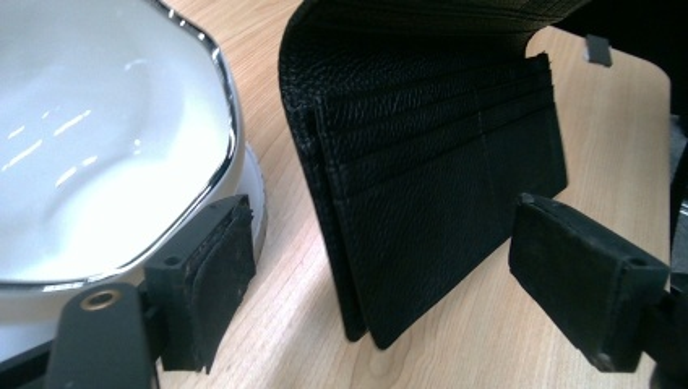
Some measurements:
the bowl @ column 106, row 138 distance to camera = 18.7 centimetres
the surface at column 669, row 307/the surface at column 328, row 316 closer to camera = The surface at column 669, row 307
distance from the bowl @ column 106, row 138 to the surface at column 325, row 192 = 14.3 centimetres
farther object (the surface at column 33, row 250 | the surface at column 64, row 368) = The surface at column 33, row 250
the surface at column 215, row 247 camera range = 7.7 centimetres
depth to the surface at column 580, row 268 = 7.3 centimetres
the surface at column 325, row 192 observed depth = 11.7 centimetres
